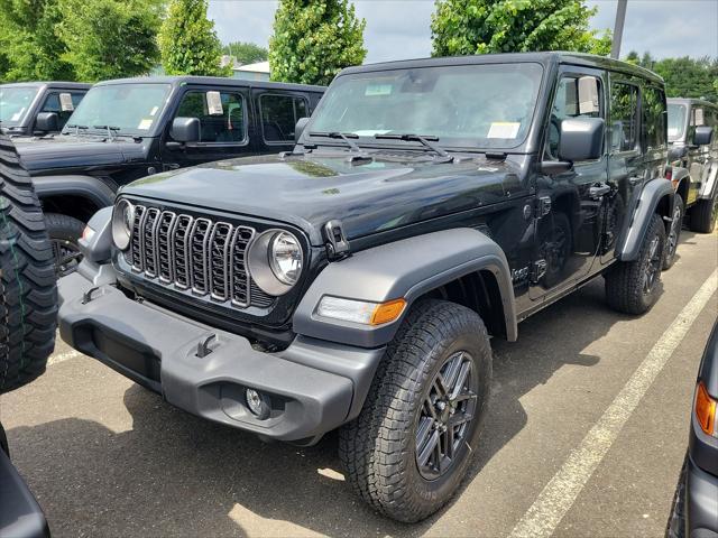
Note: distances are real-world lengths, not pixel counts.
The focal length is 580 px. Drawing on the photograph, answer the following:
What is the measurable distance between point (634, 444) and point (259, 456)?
6.30ft

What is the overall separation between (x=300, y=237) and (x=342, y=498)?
1229mm

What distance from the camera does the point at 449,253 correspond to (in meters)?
2.32

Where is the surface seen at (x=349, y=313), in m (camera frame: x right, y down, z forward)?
(-0.03, 0.15, 2.01)

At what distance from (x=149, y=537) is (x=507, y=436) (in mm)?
1790

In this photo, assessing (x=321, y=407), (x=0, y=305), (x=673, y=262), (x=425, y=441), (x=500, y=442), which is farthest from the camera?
(x=673, y=262)

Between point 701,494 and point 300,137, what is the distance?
3048 millimetres

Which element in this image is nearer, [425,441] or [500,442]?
[425,441]

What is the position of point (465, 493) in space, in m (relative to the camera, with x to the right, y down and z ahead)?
(0.48, 1.01, 2.60)

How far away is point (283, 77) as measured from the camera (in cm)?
1084

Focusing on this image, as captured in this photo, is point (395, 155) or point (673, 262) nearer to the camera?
point (395, 155)

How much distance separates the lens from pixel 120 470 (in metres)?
2.72

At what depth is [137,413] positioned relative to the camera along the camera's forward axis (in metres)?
3.21

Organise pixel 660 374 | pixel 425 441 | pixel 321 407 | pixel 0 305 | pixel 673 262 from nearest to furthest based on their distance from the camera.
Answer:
pixel 0 305
pixel 321 407
pixel 425 441
pixel 660 374
pixel 673 262

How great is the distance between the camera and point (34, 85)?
25.0ft

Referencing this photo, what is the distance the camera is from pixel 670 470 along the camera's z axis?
109 inches

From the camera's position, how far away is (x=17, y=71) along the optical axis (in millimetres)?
17188

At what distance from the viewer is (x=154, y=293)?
104 inches

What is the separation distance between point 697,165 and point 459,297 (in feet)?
21.8

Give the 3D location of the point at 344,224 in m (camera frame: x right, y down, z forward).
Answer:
(-0.05, -0.17, 2.16)

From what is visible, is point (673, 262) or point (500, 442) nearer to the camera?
point (500, 442)

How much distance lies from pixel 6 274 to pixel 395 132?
233 cm

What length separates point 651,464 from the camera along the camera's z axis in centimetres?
281
